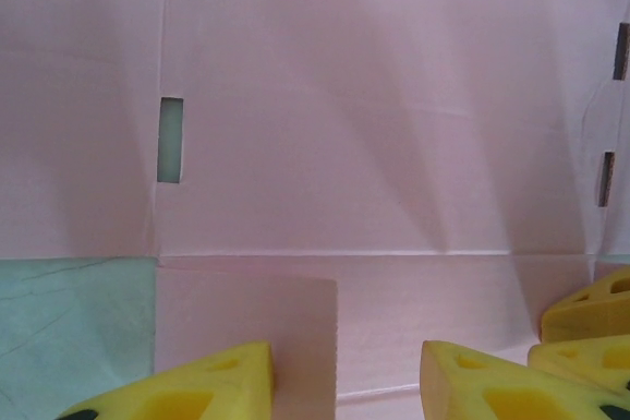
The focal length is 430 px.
How much distance separates the camera from the paper box at (382, 158)? Round it. Tell me briefly.
Estimated at 5 inches.
in the cam frame, jaws up or down toward the paper box at (382, 158)
Tell me briefly.
Move the hand up.
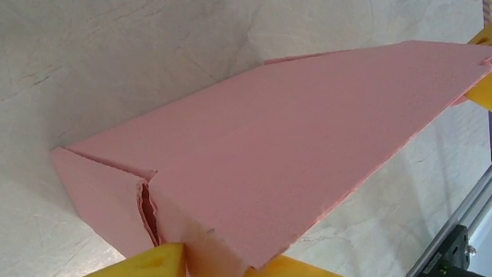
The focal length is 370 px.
How much distance separates the camera from the box at (283, 153)? Round it. Tell me briefly.
Estimated at 4 inches.
in the cam frame, jaws up or down toward the box at (283, 153)
Tell me briefly.
Move the hand up.
